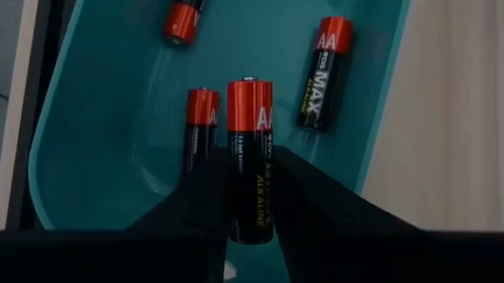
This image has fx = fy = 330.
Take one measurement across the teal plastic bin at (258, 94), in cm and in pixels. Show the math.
True size ~ 9.5 cm
Edges: (64, 42), (378, 126)
Size in the image = sqrt((378 - 64)**2 + (126 - 42)**2) = 325 px
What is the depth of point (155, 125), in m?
0.14
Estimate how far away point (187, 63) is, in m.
0.14
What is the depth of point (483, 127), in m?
0.13
